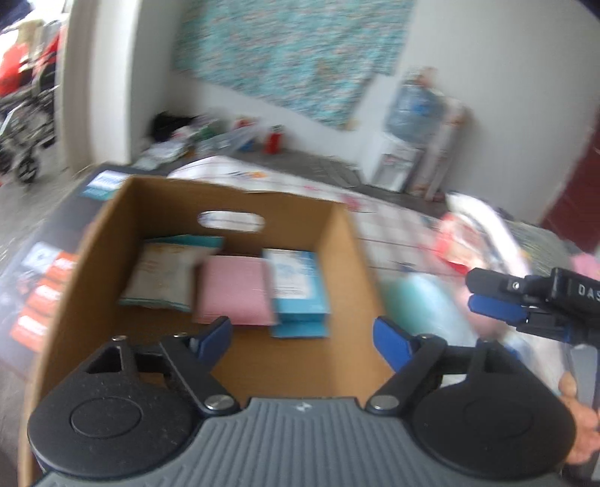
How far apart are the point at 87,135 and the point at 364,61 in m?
1.63

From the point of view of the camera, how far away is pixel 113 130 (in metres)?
1.06

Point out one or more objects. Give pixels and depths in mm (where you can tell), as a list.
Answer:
- pink pack [233, 292]: 312 mm
- water dispenser [394, 165]
- blue pack [298, 285]: 359 mm
- white cotton-swab bag [165, 274]: 295 mm
- checked cloth [394, 225]: 584 mm
- cardboard box [349, 244]: 322 mm

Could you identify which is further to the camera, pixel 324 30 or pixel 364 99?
pixel 364 99

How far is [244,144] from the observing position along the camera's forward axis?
1.55 meters

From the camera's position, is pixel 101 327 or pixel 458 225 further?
pixel 458 225

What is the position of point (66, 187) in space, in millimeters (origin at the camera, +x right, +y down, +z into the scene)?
(-1181, -323, 998)

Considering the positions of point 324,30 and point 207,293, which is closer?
point 207,293

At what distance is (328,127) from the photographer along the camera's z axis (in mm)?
1686

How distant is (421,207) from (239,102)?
1370 millimetres

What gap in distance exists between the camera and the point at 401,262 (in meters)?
0.50

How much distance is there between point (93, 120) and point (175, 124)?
520mm

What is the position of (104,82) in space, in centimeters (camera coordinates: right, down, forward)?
(-93.8, -80.5, 88.2)

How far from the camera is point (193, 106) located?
4.917 feet

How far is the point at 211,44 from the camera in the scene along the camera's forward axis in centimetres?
121.7

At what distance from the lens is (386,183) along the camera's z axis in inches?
68.91

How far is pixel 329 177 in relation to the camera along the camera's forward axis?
166.1 cm

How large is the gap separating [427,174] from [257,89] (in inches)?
49.08
